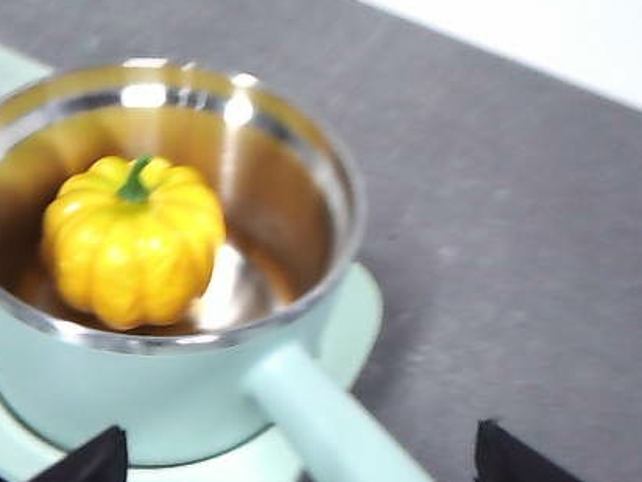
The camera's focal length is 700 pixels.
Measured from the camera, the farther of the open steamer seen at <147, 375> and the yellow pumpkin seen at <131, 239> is the yellow pumpkin.
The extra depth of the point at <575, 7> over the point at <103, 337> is 418 mm.
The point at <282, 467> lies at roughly 290 mm from the camera.
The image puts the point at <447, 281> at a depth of 465 mm.
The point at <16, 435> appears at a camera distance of 278 mm.
